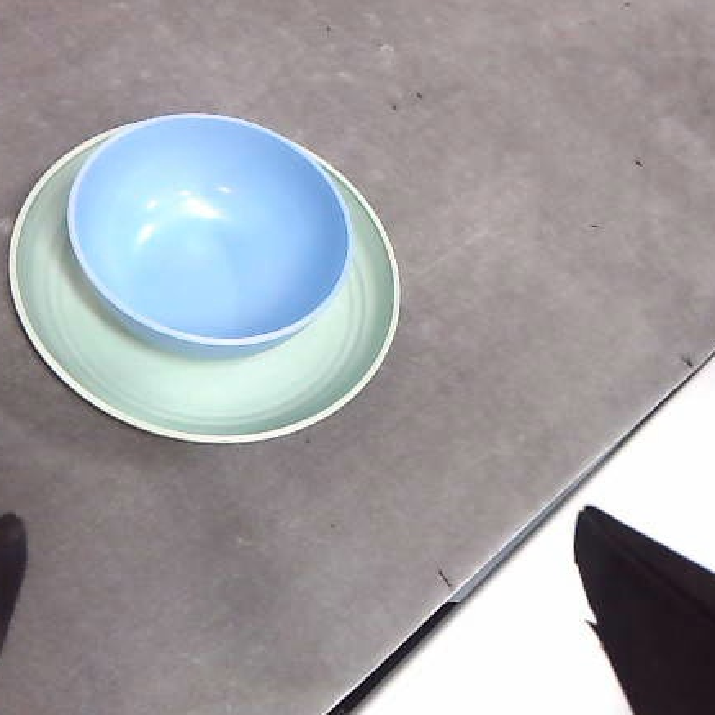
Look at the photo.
the blue bowl seen at (x=210, y=228) horizontal offset from tool tip: 54 mm left
forward TCP travel left to the green plate seen at (x=270, y=393): 246 mm
fingertips to the blue bowl seen at (x=210, y=228) along approach axis: 312 mm
the green plate seen at (x=270, y=393) L/R of the gripper: left
